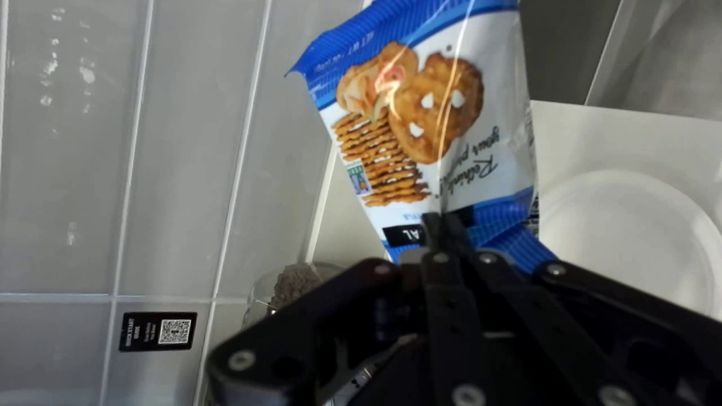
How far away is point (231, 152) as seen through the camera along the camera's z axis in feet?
1.47

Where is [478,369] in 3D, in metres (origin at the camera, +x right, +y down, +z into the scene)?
(0.020, 0.030, 0.074)

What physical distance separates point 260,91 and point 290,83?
3.4 centimetres

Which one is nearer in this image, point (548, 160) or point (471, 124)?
point (471, 124)

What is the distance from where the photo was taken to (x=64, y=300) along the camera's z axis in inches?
16.61

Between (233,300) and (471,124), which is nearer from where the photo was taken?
(471,124)

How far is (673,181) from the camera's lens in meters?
0.26

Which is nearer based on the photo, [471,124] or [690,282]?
[471,124]

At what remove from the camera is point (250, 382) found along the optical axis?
3.17 inches

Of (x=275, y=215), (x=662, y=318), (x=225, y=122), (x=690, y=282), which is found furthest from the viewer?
(x=275, y=215)

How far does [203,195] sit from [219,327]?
16.8 centimetres

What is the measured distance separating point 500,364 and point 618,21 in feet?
1.80

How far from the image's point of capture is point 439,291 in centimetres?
10.2

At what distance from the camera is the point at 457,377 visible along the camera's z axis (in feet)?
0.24

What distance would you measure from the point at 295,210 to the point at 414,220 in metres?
0.35

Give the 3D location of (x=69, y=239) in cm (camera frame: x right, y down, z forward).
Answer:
(-29.0, 3.4, 40.8)

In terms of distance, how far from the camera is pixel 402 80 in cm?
14.5

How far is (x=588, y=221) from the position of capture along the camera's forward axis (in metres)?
0.31

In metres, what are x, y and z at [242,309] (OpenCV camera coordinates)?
(-0.149, 0.129, 0.510)

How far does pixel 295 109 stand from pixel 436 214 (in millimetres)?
341

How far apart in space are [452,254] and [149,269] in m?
0.41

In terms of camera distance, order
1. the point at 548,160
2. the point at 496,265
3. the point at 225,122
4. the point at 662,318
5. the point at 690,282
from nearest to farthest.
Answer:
the point at 662,318
the point at 496,265
the point at 690,282
the point at 548,160
the point at 225,122

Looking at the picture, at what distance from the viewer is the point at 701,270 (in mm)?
242
